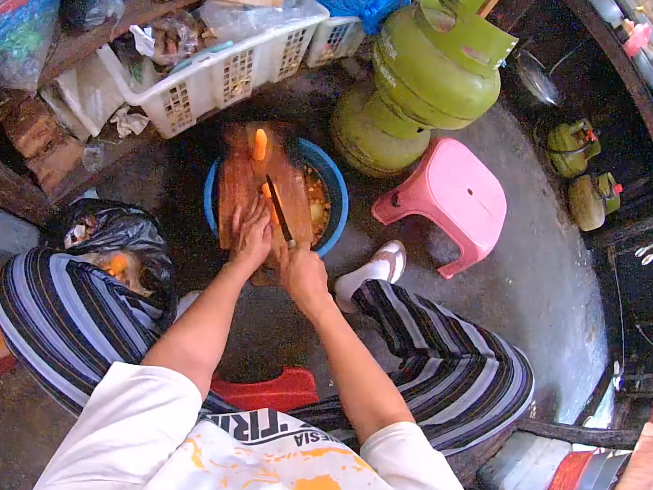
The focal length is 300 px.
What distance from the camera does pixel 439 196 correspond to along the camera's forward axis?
0.661m

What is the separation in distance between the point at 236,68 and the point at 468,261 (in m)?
0.700

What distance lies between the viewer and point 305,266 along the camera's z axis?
0.472m

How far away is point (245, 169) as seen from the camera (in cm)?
60.0

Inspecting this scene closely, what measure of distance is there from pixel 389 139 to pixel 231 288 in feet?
1.591

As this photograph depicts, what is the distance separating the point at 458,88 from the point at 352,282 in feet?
1.462

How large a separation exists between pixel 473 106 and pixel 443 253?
1.644 feet

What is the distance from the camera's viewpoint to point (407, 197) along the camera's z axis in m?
0.707

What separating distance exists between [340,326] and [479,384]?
0.225 metres

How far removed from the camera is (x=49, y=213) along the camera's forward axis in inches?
13.62

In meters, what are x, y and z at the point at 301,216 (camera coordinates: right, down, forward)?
(-0.051, -0.057, 0.613)

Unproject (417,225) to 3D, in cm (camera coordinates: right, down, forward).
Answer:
(27.0, -5.6, 86.2)

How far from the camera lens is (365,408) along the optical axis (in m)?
0.336

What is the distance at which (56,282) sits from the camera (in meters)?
0.194

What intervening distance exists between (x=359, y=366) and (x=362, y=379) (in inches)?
0.68

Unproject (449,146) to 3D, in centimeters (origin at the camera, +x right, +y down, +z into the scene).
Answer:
(33.0, -24.9, 71.2)

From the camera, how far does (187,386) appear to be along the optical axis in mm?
247

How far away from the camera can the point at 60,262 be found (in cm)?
21.1
